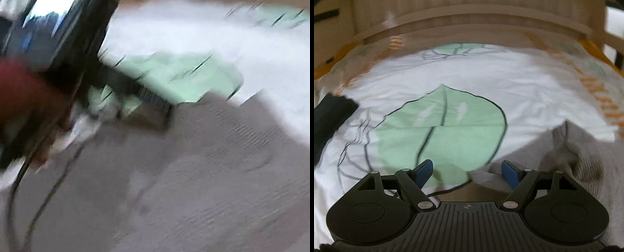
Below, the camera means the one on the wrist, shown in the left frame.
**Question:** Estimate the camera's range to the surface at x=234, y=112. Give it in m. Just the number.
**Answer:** 0.321

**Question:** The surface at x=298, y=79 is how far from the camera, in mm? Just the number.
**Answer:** 485

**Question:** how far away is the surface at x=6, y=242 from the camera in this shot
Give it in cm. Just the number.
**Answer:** 22.8

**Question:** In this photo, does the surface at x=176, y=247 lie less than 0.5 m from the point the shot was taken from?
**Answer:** Yep

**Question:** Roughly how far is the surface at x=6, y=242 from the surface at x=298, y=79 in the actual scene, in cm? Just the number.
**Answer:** 43.6

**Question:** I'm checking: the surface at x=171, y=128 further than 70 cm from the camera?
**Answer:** Nope

